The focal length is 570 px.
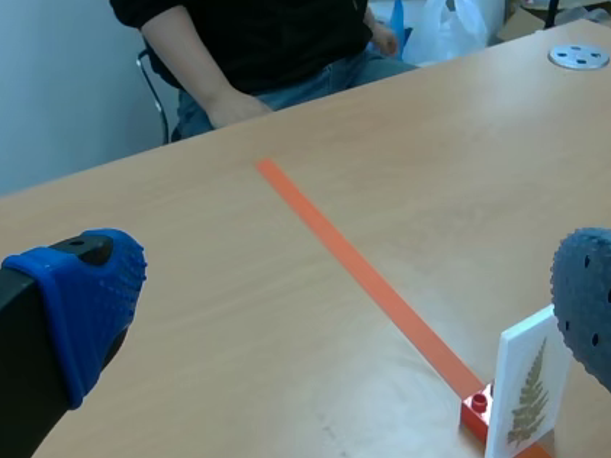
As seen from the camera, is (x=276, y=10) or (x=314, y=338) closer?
(x=314, y=338)

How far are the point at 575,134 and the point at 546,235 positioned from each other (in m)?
0.186

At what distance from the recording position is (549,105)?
0.664 meters

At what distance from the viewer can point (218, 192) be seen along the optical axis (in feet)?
1.857

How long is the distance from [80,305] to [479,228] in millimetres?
447

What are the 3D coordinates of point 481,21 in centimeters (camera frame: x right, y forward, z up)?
(62.6, 202.5, 74.3)

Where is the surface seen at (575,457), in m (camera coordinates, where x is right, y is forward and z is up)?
(0.159, 0.335, -0.135)

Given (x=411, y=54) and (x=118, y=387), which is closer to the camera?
(x=118, y=387)

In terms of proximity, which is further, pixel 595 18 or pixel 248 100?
pixel 595 18

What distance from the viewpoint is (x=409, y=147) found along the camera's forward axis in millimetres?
611

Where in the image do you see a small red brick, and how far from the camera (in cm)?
[478, 409], 34.6 cm

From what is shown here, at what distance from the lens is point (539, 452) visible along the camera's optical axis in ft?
1.110

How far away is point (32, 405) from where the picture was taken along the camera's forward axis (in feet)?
0.287

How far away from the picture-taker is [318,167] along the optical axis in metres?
0.591

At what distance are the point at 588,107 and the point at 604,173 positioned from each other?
5.28 inches

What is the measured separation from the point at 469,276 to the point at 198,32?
642 millimetres

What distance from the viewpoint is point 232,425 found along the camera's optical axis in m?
0.365

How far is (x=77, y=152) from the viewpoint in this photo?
104.3cm
